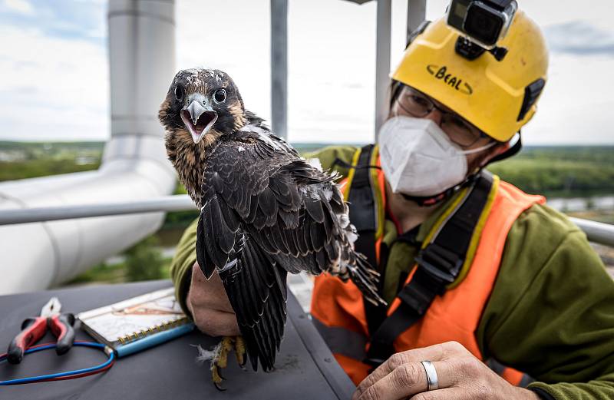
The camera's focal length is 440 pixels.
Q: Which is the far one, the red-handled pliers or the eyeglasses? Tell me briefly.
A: I think the eyeglasses.
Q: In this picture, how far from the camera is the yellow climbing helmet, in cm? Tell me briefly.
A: Estimated at 65.8 cm.
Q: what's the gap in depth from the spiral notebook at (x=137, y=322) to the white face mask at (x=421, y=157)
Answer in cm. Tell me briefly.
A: The gap is 12.5 cm.
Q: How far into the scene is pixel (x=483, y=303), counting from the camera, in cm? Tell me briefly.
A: Depth: 65.0 cm.
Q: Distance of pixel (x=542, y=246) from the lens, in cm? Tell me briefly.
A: That's 64.9 cm.
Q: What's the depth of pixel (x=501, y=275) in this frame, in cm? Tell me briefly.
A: 65.0 cm from the camera.
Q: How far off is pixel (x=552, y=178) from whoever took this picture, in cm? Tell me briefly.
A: Looks like 88.4 cm.
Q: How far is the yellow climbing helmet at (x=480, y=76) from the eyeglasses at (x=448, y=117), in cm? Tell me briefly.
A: ~8.2 cm
